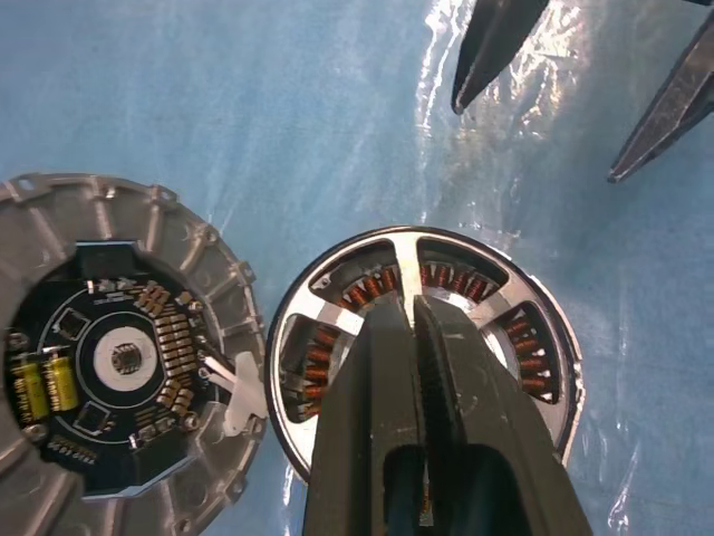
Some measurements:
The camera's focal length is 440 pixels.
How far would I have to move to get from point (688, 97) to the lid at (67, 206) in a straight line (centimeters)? 15.3cm.
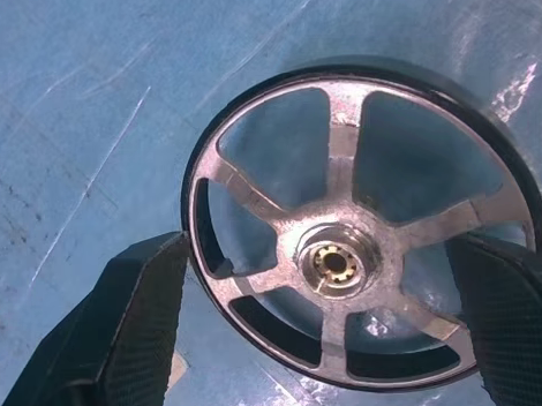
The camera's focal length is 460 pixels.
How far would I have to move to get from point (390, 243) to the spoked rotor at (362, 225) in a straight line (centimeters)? 0.7cm.
